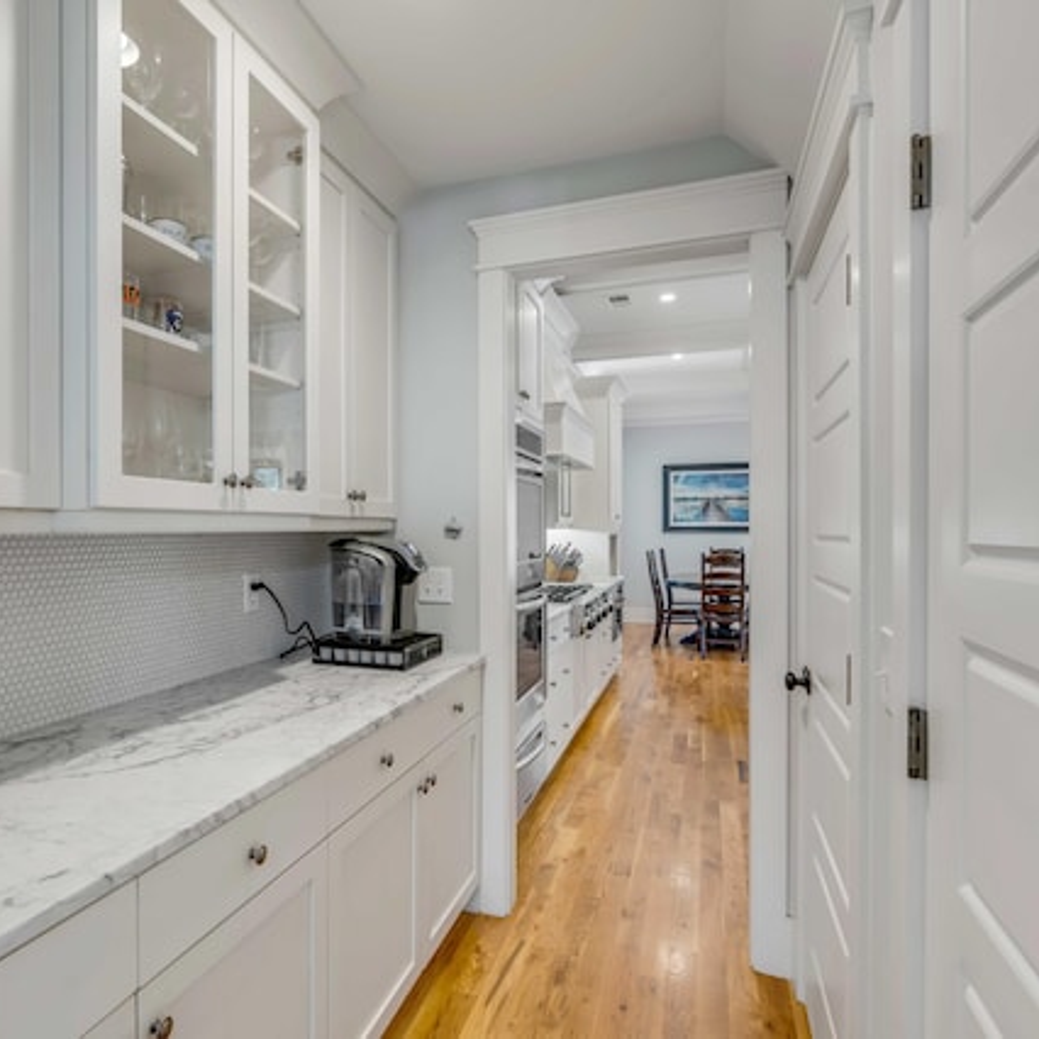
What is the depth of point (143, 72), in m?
1.39
